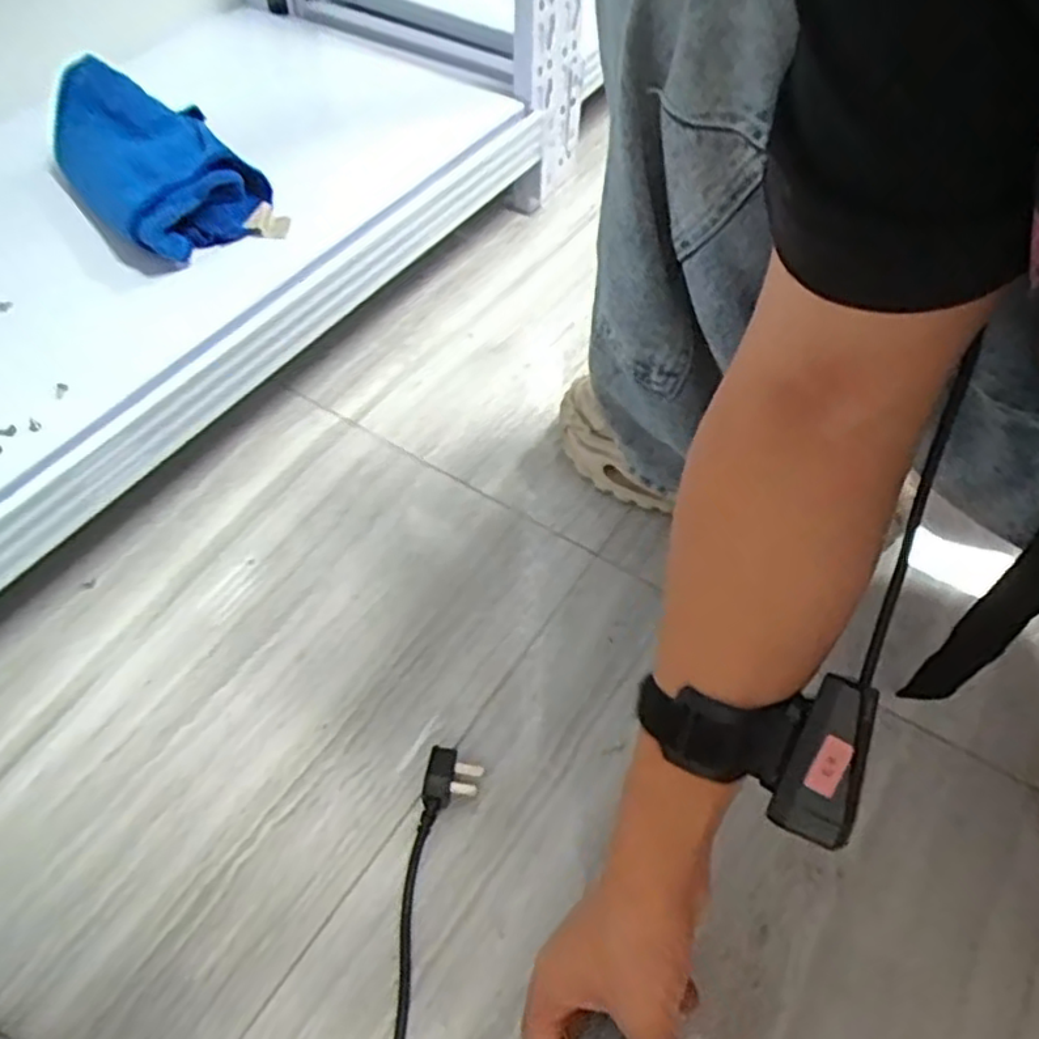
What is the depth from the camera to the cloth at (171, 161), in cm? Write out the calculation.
Edge pixels: (88, 54), (269, 238)
Physical span parallel to the image plane ≈ 21.7 cm
Apparent span = sqrt((269 - 88)^2 + (238 - 54)^2) = 258 px
Focal length ≈ 800 px
Depth = focal length * physical span / apparent span = 800 * 21.7 / 258 = 67.3 cm
